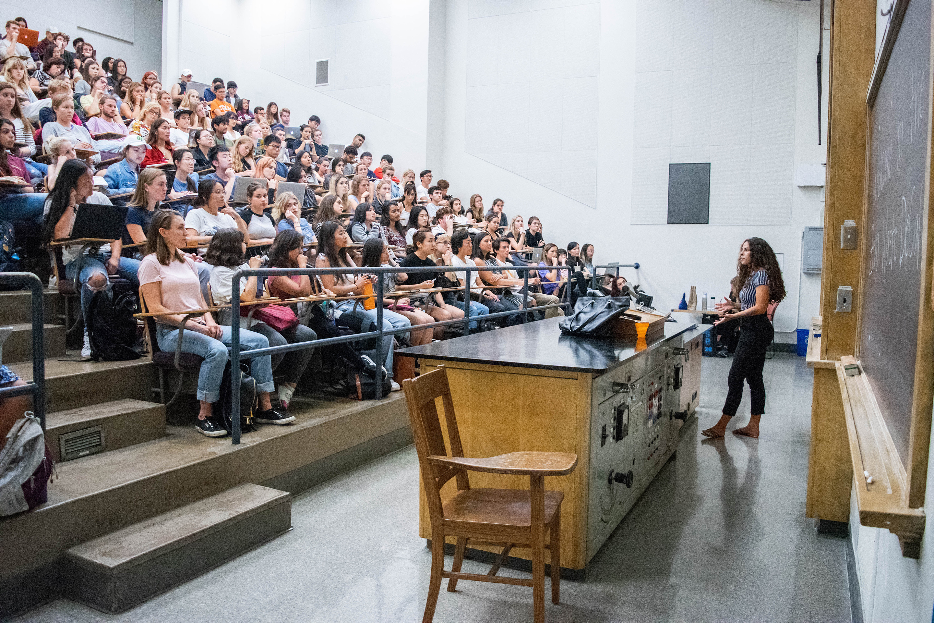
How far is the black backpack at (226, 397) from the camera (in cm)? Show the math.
Edge pixels: (230, 362), (228, 433)
Actual size ≈ 37.0 cm
Size in the image = √((230 − 228)² + (433 − 362)²) = 71 px
Focal length ≈ 690 px
Depth = focal length × actual size ÷ size in the image = 690 × 37.0 ÷ 71 = 359.6 cm
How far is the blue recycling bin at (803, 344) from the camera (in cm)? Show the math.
Edge pixels: (802, 329), (801, 356)
Actual size ≈ 39.0 cm
Size in the image = √((802 − 801)² + (356 − 329)²) = 27 px
Depth = focal length × actual size ÷ size in the image = 690 × 39.0 ÷ 27 = 996.7 cm
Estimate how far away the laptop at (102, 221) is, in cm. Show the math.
Edge pixels: (74, 222), (124, 221)
Actual size ≈ 29.0 cm
Size in the image = √((124 − 74)² + (222 − 221)²) = 50 px
Depth = focal length × actual size ÷ size in the image = 690 × 29.0 ÷ 50 = 400.2 cm
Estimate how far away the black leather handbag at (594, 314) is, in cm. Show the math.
Edge pixels: (559, 327), (630, 299)
Actual size ≈ 40.9 cm
Size in the image = √((630 − 559)² + (327 − 299)²) = 76 px
Depth = focal length × actual size ÷ size in the image = 690 × 40.9 ÷ 76 = 371.3 cm
